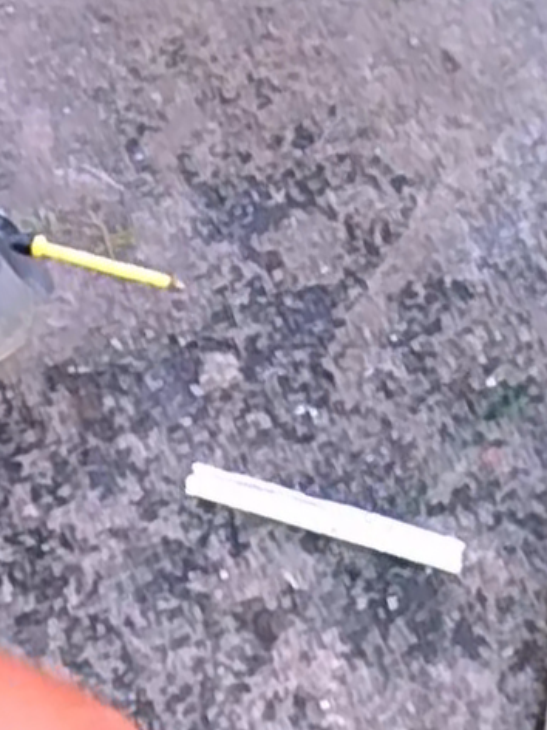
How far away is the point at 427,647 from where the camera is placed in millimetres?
713

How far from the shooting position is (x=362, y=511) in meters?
0.731

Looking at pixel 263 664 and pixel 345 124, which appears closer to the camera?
pixel 263 664

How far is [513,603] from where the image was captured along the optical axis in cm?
72.1

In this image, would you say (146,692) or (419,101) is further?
(419,101)

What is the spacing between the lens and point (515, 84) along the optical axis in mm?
809

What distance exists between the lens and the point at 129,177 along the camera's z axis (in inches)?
31.17

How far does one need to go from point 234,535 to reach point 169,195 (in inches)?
9.31

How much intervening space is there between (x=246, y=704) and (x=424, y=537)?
14.7 centimetres

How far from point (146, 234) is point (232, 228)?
0.195 ft

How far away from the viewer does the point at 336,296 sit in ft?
2.534

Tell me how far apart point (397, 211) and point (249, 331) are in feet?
0.436

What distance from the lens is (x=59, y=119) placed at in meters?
0.805

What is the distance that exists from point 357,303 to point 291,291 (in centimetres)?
4.5

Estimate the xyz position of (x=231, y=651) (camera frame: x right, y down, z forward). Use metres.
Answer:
(-0.026, 0.170, 0.703)

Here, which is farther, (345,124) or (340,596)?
(345,124)

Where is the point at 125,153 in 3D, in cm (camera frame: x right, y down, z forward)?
(-10.4, -14.9, 79.8)

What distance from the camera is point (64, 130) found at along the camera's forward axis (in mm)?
803

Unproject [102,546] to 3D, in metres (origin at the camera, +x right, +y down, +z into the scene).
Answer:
(-0.107, 0.112, 0.722)

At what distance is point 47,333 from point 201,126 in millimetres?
185

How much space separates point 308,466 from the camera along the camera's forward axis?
740 millimetres
